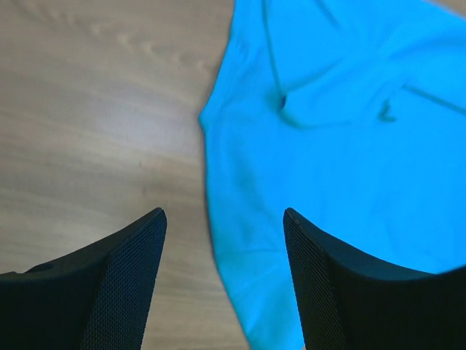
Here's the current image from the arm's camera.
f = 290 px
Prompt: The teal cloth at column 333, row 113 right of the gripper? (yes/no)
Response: yes

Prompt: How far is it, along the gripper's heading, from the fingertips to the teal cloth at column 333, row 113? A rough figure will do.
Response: That'd be 7 in.

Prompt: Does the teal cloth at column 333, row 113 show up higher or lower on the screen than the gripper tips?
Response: In the photo, the teal cloth at column 333, row 113 appears higher than the gripper tips.

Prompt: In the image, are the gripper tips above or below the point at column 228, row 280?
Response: The gripper tips appear above the point at column 228, row 280 in the image.

